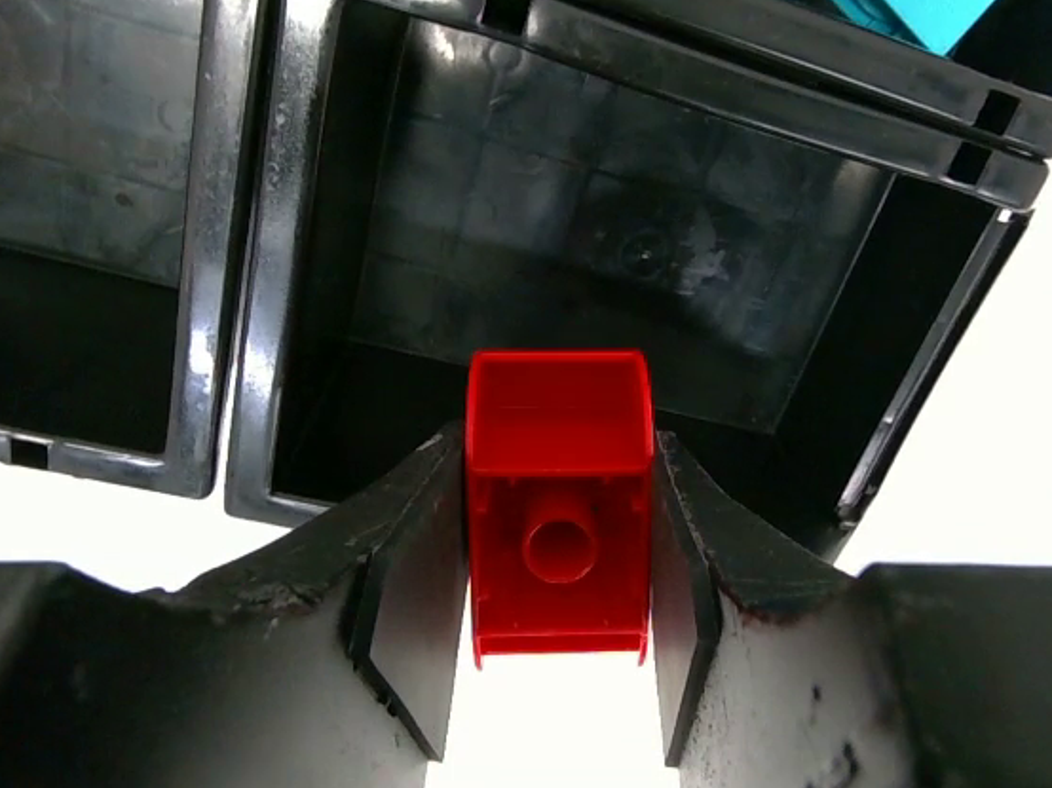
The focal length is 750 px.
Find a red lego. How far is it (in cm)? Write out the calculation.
Pixel: (559, 445)
Endpoints: (559, 352), (559, 650)
Span in pixels = 650 − 352 = 298 px
Physical span ≈ 5.5 cm
Depth = focal length × physical span / span in pixels = 750 × 5.5 / 298 = 13.8 cm
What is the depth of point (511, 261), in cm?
22.0
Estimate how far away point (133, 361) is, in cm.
18.2
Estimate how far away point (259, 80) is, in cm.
12.2
